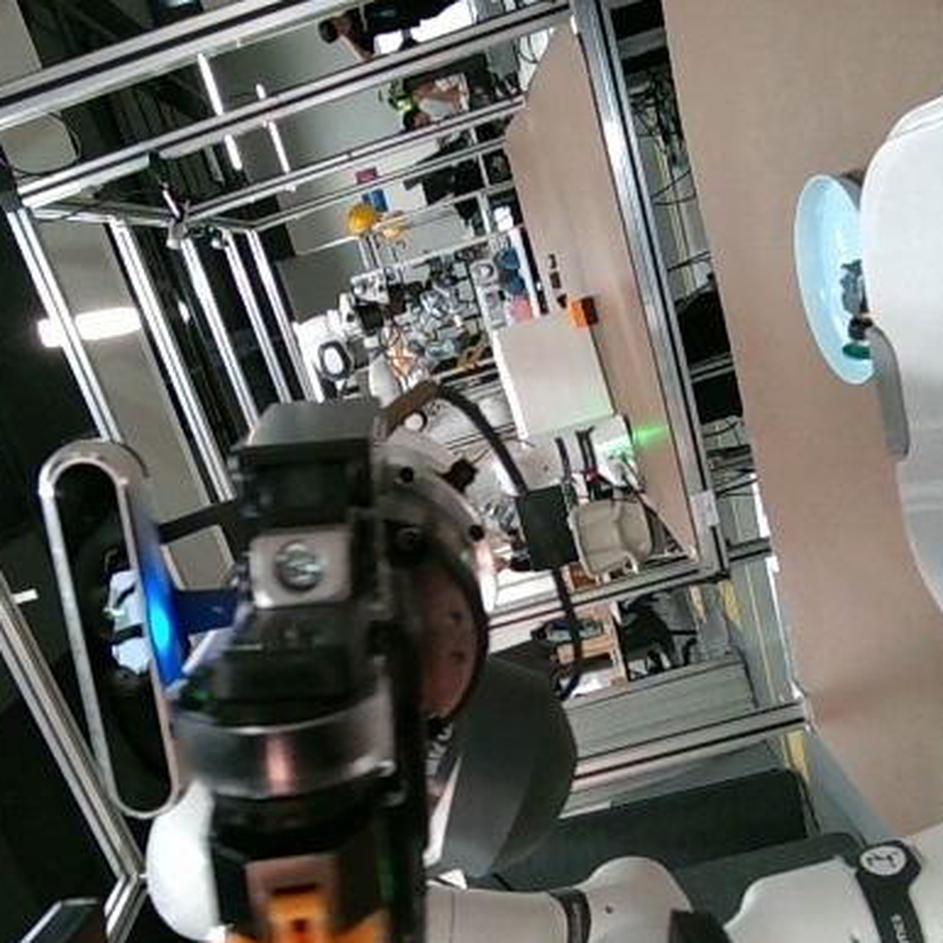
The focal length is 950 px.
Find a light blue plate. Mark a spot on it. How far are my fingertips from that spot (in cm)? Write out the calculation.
Where the fingertips would meet: pixel (395, 929), depth ~ 16.4 cm
Light blue plate: pixel (829, 240), depth ~ 84.3 cm
Ahead = object depth - fingertip depth = 84.3 - 16.4 = 67.9 cm
Right of the fingertips ~ 34.4 cm
Down from the fingertips ~ -36.9 cm
Distance = sqrt(ahead**2 + right**2 + down**2) = sqrt(67.9**2 + 34.4**2 + (-36.9)**2) = 84.6 cm
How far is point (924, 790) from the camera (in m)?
1.04
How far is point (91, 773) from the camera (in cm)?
157.4
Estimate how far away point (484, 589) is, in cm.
36.4
